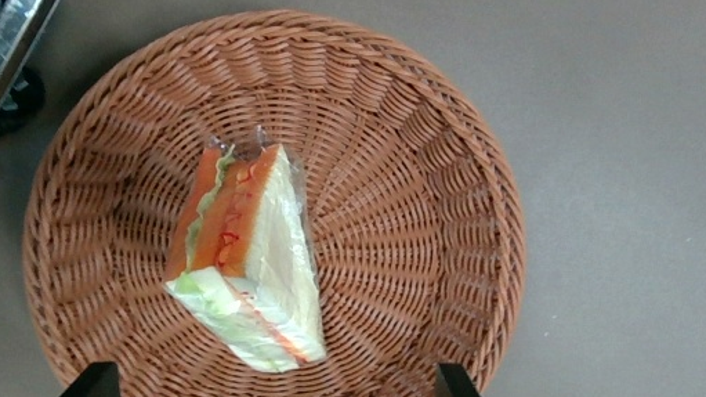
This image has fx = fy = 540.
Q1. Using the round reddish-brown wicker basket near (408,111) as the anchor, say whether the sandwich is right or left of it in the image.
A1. Left

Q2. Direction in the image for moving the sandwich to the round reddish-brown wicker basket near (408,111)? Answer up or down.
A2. Up

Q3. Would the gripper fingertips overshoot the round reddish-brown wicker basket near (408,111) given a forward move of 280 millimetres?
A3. Yes

